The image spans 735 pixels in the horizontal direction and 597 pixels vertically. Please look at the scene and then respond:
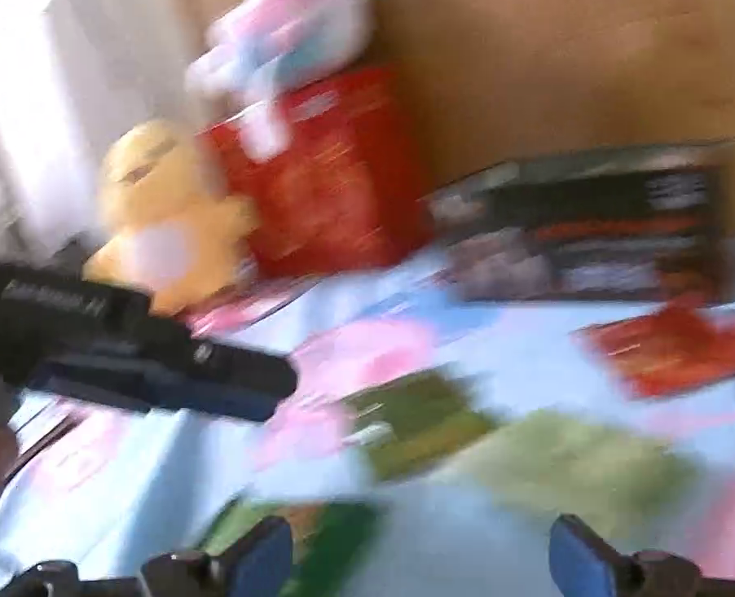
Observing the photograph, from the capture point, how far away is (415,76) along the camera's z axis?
2.017 feet

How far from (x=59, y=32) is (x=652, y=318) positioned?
938mm

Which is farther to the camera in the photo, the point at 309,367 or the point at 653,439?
the point at 309,367

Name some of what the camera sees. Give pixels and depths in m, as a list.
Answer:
- green packet [312, 562]: 0.219 m

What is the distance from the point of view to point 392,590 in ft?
0.641

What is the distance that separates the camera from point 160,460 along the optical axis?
324 millimetres

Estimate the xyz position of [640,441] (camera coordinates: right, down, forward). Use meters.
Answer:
(0.104, 0.053, 0.210)

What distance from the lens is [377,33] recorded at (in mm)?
623

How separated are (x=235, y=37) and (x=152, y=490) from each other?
1.482ft

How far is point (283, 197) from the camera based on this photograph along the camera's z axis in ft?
2.091

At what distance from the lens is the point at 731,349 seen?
26.0 cm

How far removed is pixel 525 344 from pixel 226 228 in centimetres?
42.2

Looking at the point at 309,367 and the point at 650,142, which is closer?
the point at 309,367

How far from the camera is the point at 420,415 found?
301 millimetres

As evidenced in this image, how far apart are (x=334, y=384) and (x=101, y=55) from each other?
79.0 cm

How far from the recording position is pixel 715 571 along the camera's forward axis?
14.9 cm

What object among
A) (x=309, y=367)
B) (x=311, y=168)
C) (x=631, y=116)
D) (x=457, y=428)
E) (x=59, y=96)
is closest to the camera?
(x=457, y=428)

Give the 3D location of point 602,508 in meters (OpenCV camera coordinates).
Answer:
(0.081, 0.072, 0.190)
